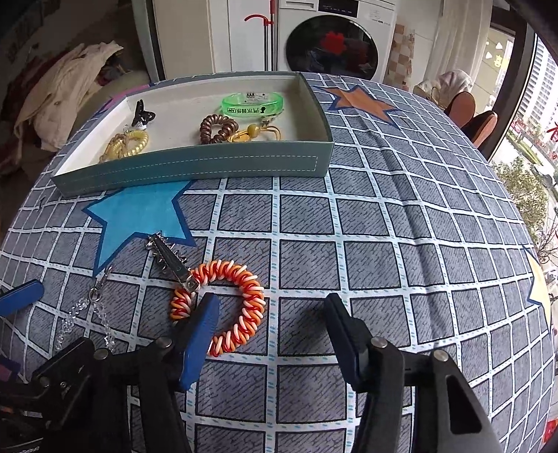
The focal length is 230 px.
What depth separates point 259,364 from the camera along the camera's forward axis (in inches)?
4.06

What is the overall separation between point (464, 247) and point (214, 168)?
0.751 ft

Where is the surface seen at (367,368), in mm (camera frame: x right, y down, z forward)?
(32, 49, 63)

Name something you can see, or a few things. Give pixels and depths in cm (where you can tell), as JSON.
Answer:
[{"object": "metal clip", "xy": [171, 257], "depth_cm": 13.4}, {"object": "bench", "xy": [405, 227], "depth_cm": 16.1}, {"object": "tray", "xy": [188, 168], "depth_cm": 17.0}, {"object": "orange coil", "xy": [221, 304]}]

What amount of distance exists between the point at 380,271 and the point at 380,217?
0.047m

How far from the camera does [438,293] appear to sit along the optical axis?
0.416 feet

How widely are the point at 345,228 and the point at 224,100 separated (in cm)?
20.9

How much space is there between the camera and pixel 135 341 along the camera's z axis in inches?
4.05

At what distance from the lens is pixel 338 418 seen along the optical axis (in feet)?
0.276

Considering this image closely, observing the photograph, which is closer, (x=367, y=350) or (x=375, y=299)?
(x=367, y=350)

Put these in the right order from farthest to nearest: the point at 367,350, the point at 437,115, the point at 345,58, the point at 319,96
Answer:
the point at 345,58 → the point at 437,115 → the point at 319,96 → the point at 367,350

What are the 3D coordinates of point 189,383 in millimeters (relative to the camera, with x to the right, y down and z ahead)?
(-31, 54, 60)

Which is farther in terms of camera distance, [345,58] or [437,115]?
[345,58]

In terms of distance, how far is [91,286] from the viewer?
0.120 meters

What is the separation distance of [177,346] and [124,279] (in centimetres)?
9.1

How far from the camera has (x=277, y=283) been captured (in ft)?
0.432

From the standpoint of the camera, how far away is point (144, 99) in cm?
28.2

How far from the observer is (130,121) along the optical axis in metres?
0.265
